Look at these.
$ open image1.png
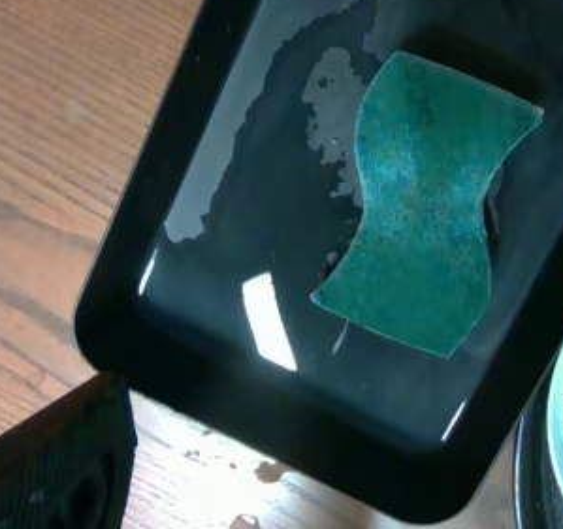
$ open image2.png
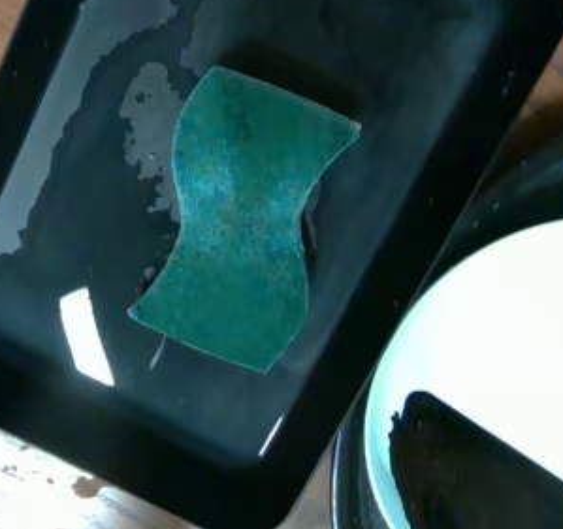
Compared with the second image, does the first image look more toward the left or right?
left
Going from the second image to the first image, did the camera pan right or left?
left
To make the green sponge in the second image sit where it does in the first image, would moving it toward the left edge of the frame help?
no
